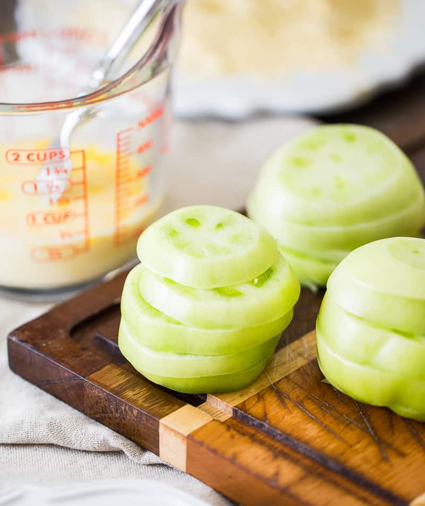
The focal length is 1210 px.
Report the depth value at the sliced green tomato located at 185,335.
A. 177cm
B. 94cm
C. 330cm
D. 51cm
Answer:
D
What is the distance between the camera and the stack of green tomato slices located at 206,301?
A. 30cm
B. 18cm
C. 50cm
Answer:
C
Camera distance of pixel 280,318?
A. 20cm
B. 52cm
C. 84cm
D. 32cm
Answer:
B
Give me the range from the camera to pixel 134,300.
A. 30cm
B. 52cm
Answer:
B
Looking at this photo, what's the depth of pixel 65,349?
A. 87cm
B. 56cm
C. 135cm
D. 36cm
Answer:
B
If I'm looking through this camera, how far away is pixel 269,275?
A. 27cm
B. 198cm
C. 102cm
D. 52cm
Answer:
D
